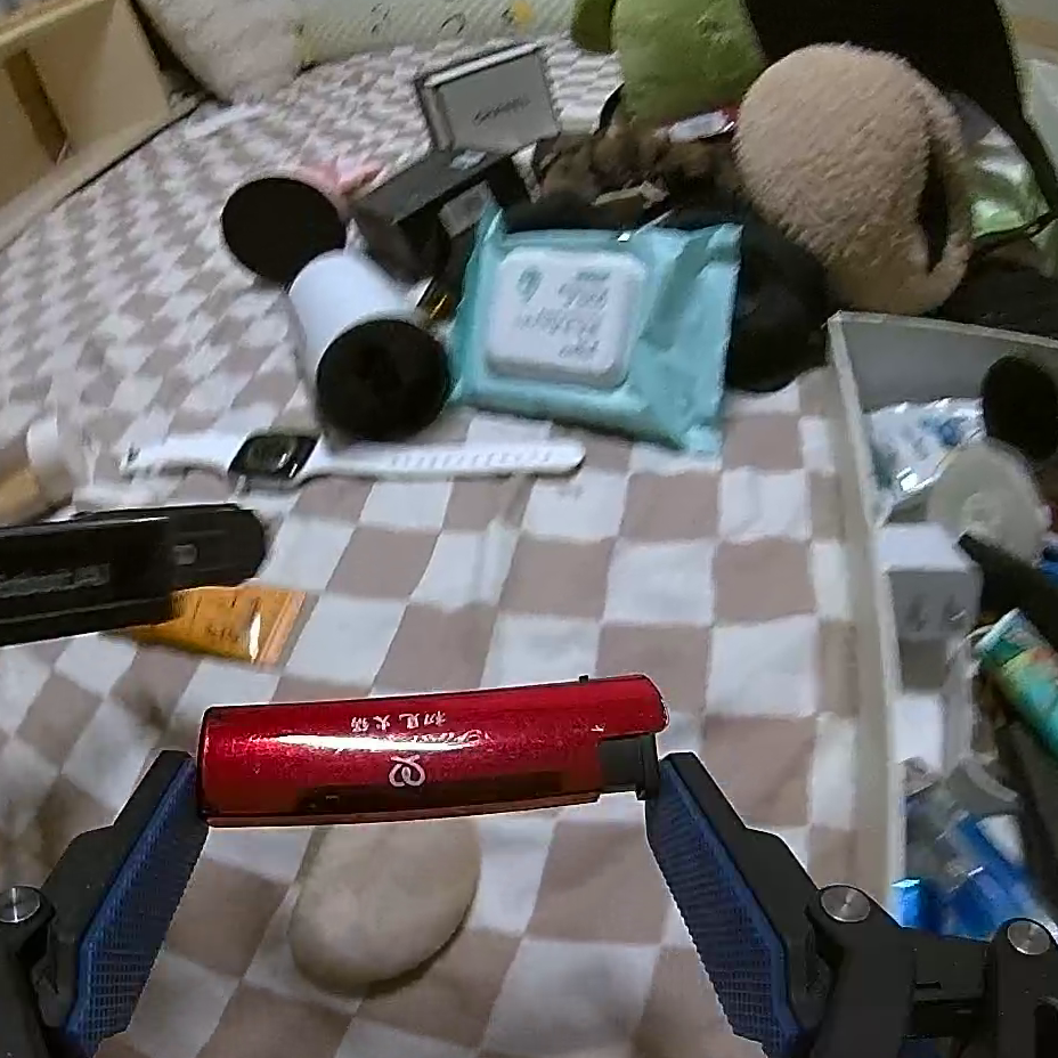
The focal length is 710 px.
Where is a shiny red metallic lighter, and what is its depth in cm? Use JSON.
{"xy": [424, 746], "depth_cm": 11.1}
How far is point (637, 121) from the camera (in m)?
0.416
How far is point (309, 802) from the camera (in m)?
0.108
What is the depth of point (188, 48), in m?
0.840
